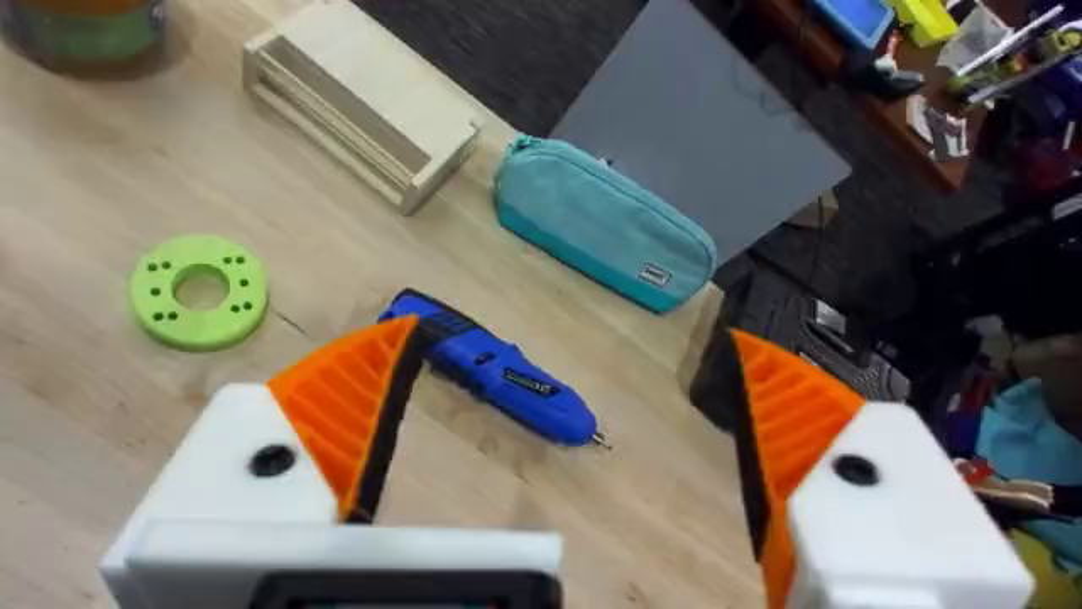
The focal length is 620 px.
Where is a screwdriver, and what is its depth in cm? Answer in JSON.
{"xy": [492, 381], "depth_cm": 50.6}
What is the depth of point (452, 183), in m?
0.612
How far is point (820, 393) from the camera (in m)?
0.146
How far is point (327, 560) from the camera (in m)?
0.095
